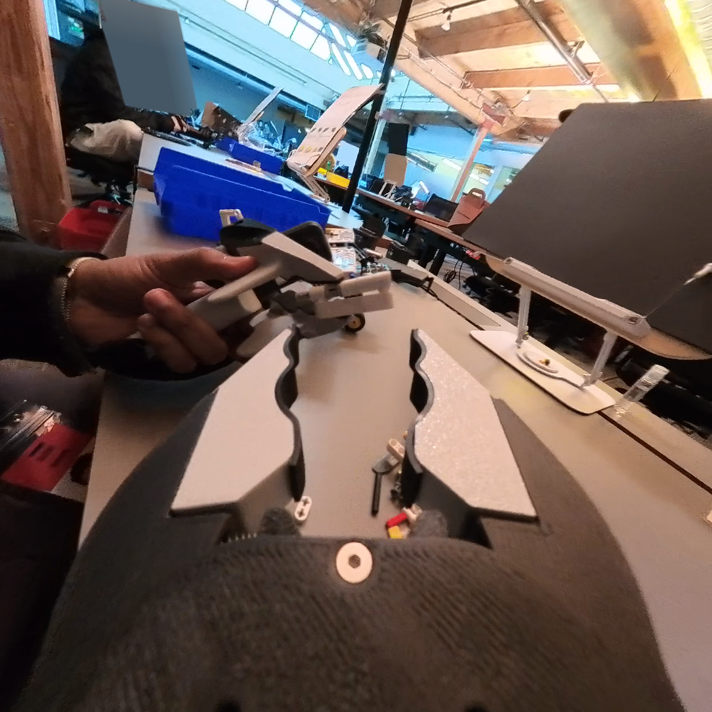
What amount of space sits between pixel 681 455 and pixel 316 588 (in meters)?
0.60

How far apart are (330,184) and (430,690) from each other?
4825 millimetres

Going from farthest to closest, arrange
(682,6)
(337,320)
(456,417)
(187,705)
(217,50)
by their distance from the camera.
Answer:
1. (217,50)
2. (682,6)
3. (337,320)
4. (456,417)
5. (187,705)

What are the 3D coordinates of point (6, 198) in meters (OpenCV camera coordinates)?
(-2.389, -1.077, 2.040)

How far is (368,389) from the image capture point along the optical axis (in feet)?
1.01

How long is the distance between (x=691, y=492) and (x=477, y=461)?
1.525 feet

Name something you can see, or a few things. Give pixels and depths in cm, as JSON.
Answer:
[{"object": "wheeled model", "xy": [346, 319], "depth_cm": 16.0}]

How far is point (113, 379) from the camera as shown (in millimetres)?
214

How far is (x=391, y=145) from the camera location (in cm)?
273.1

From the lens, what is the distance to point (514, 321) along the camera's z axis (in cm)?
279.9

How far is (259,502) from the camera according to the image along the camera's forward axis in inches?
2.55

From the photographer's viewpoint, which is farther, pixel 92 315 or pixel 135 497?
pixel 92 315

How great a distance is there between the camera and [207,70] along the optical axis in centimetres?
469.2

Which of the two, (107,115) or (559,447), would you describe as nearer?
(559,447)

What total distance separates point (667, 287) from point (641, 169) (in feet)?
0.62

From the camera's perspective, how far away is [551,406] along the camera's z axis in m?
0.42

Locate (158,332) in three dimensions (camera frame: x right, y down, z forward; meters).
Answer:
(-0.125, -0.015, 0.189)

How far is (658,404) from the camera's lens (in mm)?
1596
